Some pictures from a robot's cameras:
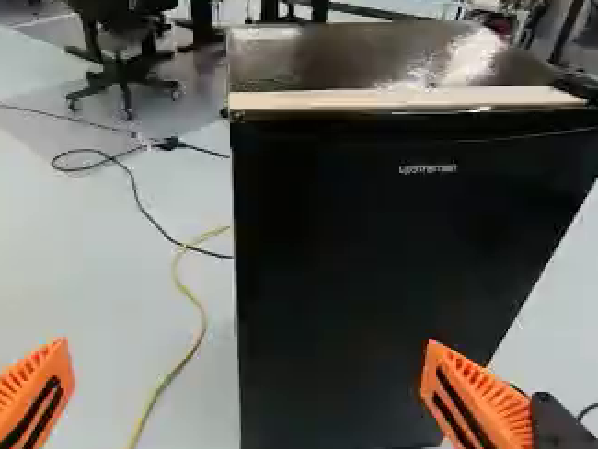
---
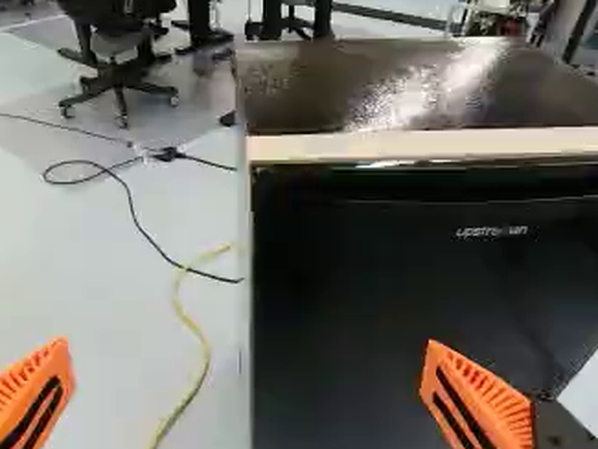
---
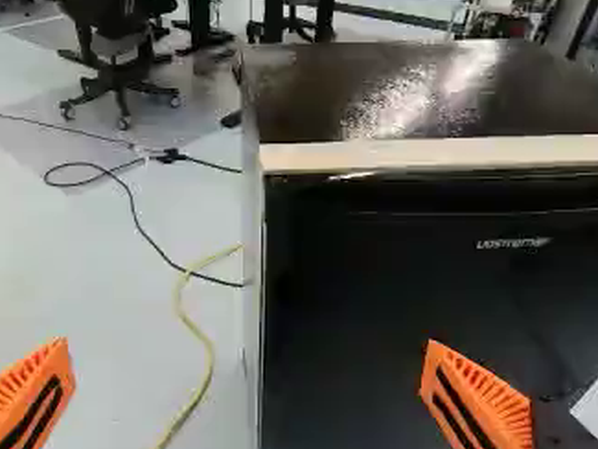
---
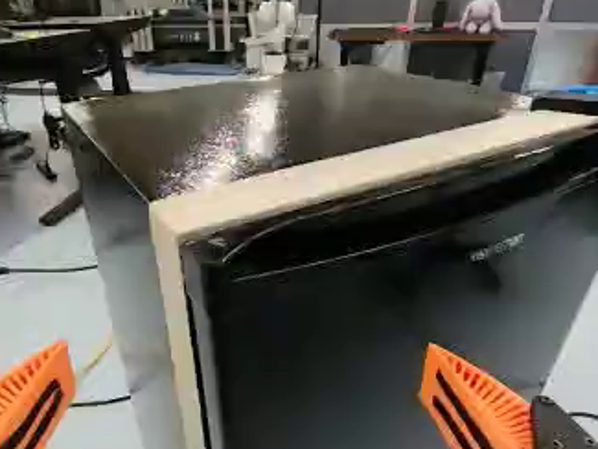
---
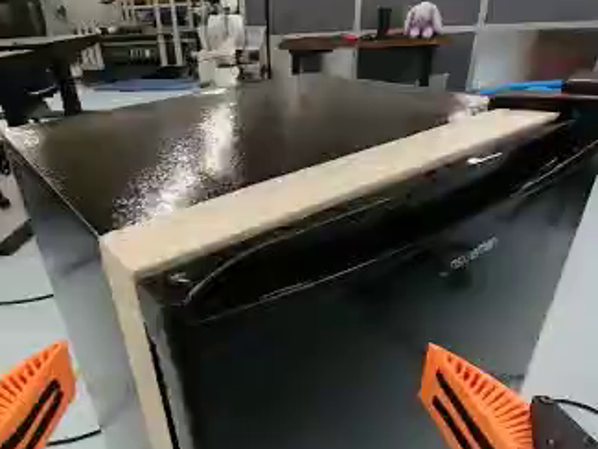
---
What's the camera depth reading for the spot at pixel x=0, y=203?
It's about 2320 millimeters away.
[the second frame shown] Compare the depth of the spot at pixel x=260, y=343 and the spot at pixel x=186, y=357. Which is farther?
Probably the spot at pixel x=186, y=357.
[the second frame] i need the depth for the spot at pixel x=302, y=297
Roughly 475 millimeters.
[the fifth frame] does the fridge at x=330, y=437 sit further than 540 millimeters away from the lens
Nope.
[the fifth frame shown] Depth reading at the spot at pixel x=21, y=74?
Its depth is about 1478 millimeters.
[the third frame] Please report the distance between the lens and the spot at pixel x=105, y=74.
That's 2547 millimeters.
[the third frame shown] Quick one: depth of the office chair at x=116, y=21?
Depth: 1861 millimeters.
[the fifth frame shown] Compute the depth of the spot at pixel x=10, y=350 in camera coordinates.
Close to 1250 millimeters.
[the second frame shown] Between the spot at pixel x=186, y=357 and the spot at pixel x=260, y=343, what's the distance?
About 704 millimeters, straight-line.
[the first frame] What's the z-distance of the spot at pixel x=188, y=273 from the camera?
I'd say 1419 millimeters.
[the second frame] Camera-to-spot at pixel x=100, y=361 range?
Maybe 1099 millimeters.
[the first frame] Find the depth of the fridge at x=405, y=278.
That's 660 millimeters.
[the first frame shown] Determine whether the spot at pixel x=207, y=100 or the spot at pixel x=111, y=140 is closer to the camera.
The nearer one is the spot at pixel x=111, y=140.
